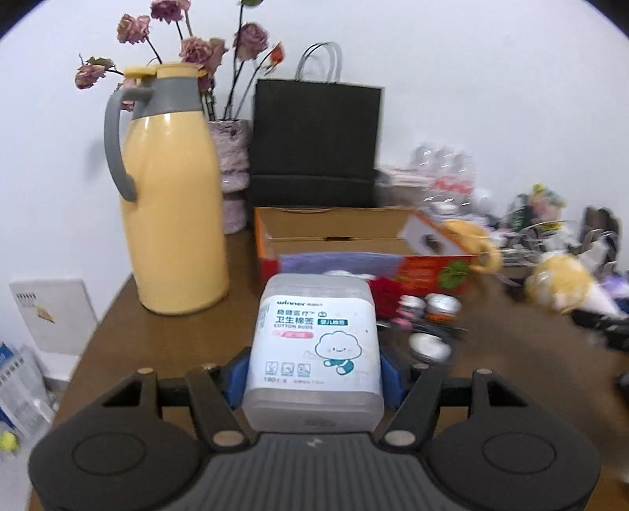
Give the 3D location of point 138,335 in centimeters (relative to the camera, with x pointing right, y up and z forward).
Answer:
(-21.8, -6.5, 30.9)

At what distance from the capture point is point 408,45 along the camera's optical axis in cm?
49.6

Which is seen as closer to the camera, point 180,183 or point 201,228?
point 180,183

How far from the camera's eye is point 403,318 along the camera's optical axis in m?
0.35

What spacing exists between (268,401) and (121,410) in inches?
2.27

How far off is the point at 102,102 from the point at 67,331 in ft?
2.55

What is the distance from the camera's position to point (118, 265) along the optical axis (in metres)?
0.69

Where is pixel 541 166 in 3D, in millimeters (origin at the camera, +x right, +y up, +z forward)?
(754, 391, 693)

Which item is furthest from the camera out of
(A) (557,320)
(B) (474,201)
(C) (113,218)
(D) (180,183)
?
(B) (474,201)

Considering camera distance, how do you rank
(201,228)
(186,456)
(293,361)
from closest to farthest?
(186,456)
(293,361)
(201,228)

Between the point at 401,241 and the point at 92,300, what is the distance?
0.90 meters

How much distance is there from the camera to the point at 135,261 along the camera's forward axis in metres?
0.32

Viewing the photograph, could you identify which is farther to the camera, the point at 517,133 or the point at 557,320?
the point at 517,133

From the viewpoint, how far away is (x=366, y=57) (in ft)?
1.68

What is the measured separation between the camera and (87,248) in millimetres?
639

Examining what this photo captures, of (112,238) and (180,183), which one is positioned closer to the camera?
(180,183)

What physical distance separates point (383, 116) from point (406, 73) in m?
0.13

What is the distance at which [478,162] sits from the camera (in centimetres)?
67.7

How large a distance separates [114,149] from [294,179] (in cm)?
38.0

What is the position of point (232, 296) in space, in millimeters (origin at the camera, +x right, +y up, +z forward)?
(-115, -18, 399)

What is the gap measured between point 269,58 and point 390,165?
1.313ft

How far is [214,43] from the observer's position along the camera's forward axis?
0.32 metres

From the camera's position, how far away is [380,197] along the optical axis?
591 millimetres
